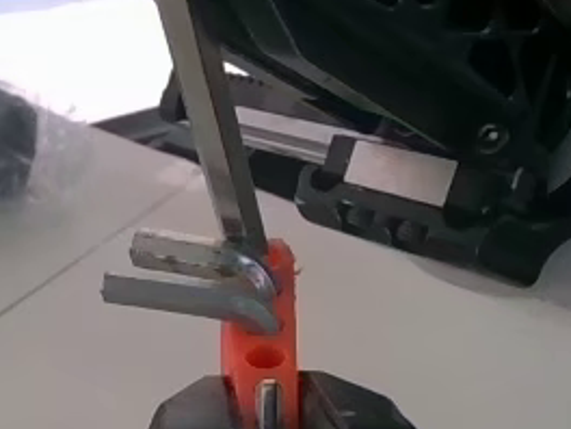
**which one is more distant the point at 197,404 or the point at 435,252**
the point at 435,252

**How far into the scene is the orange hex key holder at 262,354, counting from the camera in cm?**
9.2cm

**How far from the camera would you say the loose hex key at 193,50 is in cm?**
8.2cm

**What's the 3D distance the point at 329,421 to the loose hex key at 193,50 in cm?**
3.7cm

**From this vantage point, how far off is the point at 329,421 in cm?**
7.9cm

**Compute the depth of the point at 403,133 in camera coordinates. Report lengths in cm.**
12.1cm

**Check whether the point at 59,167 lies at a greater depth than the point at 414,124. Return a boolean.**
true

**How far from the camera would you say the point at 457,187 is in cm?**
11.9cm

